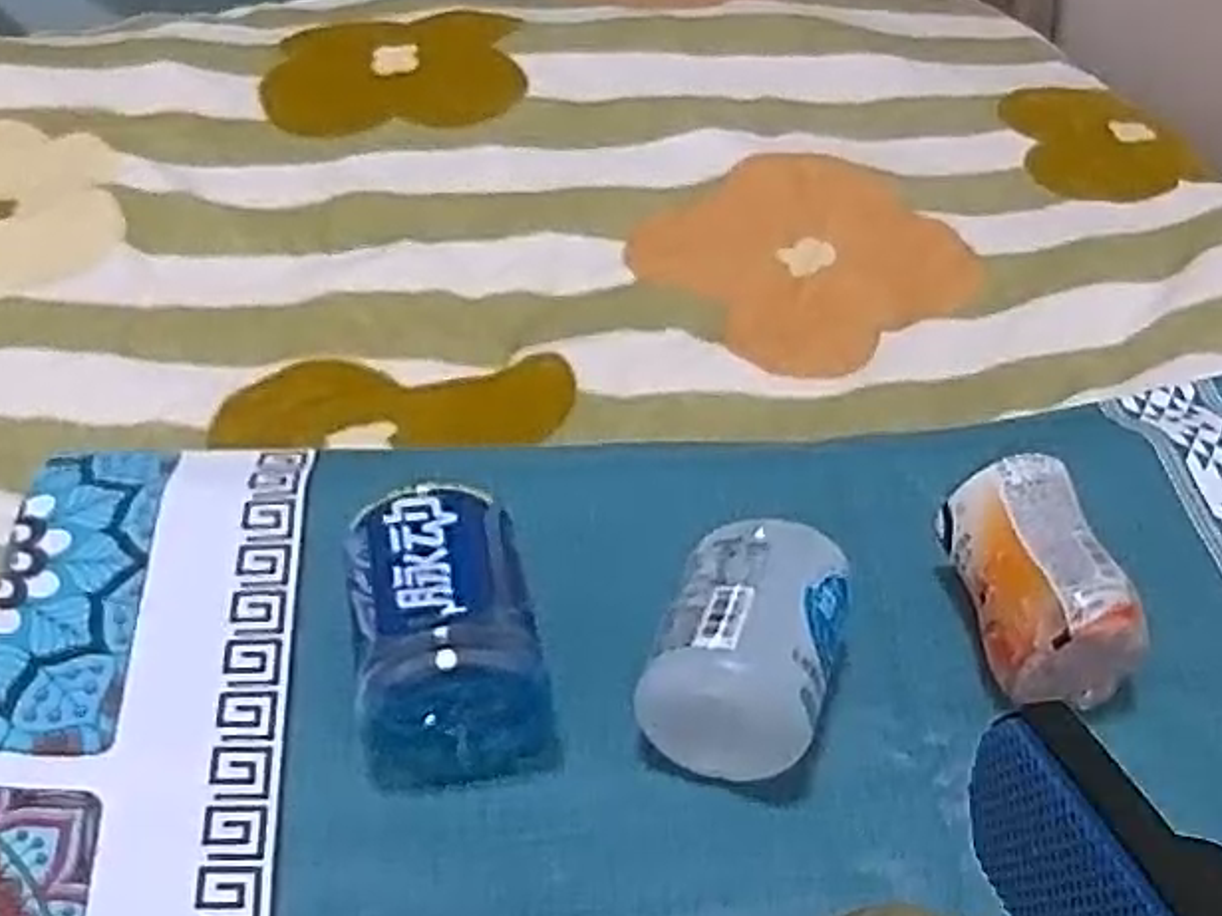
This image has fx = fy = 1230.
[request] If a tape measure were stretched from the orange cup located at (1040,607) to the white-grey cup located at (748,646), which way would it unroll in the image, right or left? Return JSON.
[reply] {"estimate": "left"}
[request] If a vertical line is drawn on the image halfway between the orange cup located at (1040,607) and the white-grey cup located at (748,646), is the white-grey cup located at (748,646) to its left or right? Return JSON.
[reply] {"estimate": "left"}
